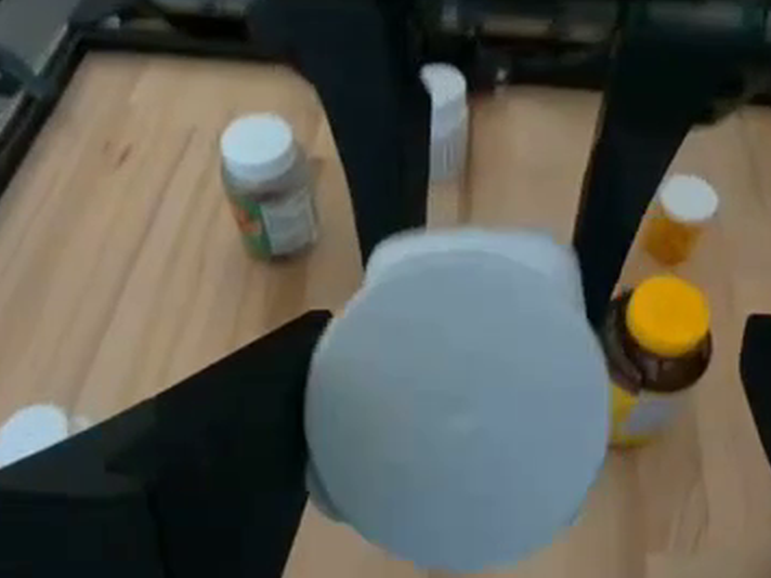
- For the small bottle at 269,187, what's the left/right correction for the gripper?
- 16.7 cm left, approximately.
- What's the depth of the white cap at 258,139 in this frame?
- Close to 49.4 cm.
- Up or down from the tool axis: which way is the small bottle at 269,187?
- It's down.
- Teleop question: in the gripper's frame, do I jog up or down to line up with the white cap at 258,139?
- Shift down.
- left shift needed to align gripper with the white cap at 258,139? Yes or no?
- yes
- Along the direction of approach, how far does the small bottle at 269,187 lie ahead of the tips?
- The small bottle at 269,187 is 38.2 cm ahead.
